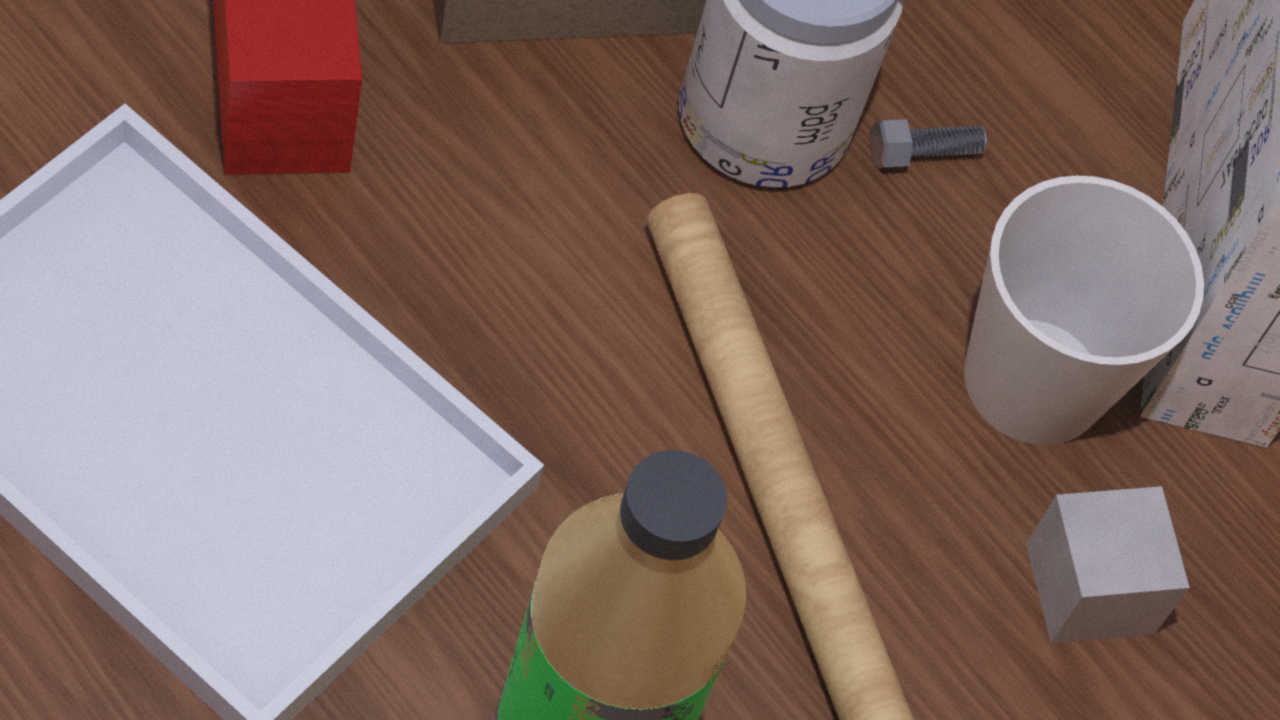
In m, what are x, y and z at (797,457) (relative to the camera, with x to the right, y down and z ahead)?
(0.058, 0.036, 1.087)

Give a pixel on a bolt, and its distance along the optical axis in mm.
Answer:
(922,142), 1179 mm

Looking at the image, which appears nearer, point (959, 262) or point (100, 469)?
point (100, 469)

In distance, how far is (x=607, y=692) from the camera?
2.987ft

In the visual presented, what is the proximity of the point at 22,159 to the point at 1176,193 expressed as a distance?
0.455 metres

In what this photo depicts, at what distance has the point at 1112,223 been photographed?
3.635 feet

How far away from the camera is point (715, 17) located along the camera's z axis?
111.1 centimetres

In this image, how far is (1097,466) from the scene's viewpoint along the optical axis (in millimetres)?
1134

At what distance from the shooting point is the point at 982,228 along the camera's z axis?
1180mm

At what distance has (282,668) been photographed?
1.038m

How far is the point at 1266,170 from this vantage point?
1039 millimetres

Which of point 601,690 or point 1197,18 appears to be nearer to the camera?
point 601,690

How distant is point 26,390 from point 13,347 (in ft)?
0.061

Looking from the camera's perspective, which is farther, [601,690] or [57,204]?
[57,204]

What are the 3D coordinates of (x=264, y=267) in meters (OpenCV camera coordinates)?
(-0.143, -0.035, 1.116)

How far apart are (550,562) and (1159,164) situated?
41.1cm

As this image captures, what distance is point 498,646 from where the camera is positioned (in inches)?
41.65

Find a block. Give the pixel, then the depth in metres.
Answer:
[1106,564], 1.066 metres

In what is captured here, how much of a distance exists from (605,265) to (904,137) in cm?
13.3
